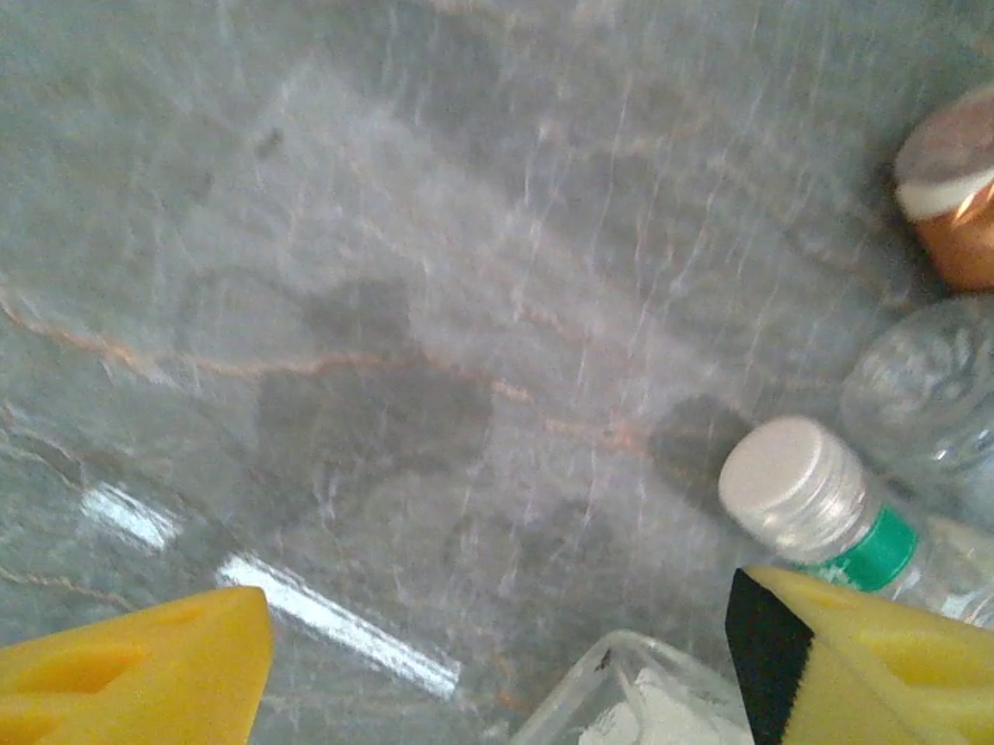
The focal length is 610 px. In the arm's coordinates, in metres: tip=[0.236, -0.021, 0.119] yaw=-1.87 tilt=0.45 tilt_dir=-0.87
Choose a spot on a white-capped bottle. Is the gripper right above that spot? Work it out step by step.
White-capped bottle: pixel (795, 488)
Where the gripper would land: (415, 456)
Gap right in the picture ≈ 0.109 m
Gap up in the picture ≈ -0.008 m
Picture right, in the arm's axes = (cos(yaw), sin(yaw)) = (cos(-1.87), sin(-1.87)) = (-0.295, -0.956)
Picture up, in the arm's axes = (-sin(yaw), cos(yaw)) = (0.956, -0.295)
Move = gap right × picture right + gap up × picture up = 0.109 × (-0.295, -0.956) + (-0.008) × (0.956, -0.295) = (-0.040, -0.102) m
Goal = tip + move = (0.236, -0.021) + (-0.040, -0.102) = (0.196, -0.123) m
Length of the move = √((-0.040)² + (-0.102)²) = 0.110 m
Lined up (within 0.02 m)? 0.110 ≥ 0.02, so no
